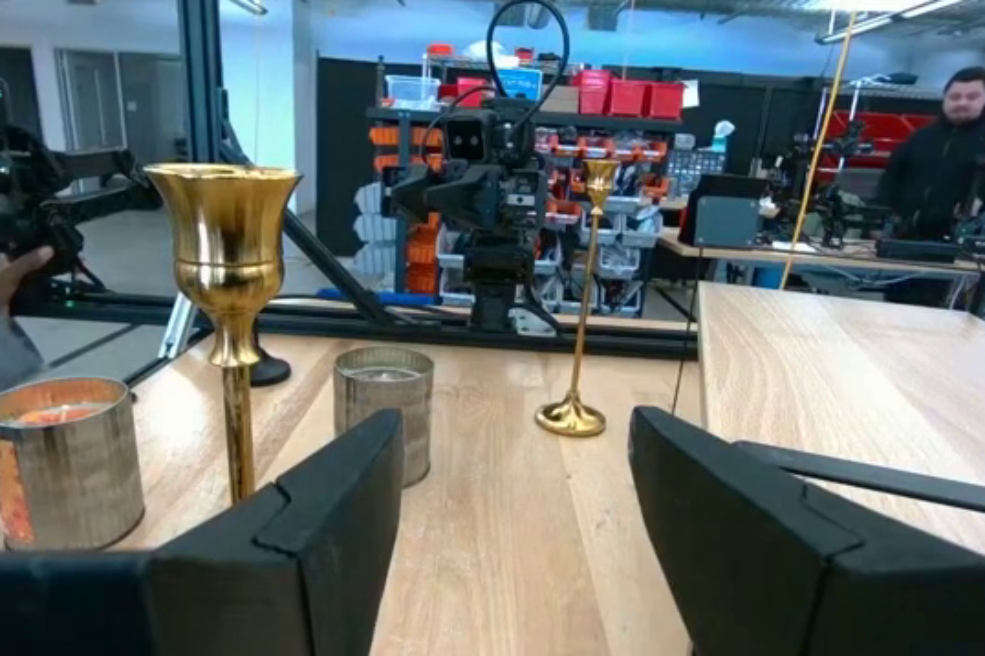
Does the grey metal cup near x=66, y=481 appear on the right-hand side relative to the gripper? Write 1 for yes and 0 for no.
0

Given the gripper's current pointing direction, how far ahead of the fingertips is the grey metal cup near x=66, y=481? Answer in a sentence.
Along the gripper's pointing direction, the grey metal cup near x=66, y=481 lies ahead of the fingertips by 0.195 m.

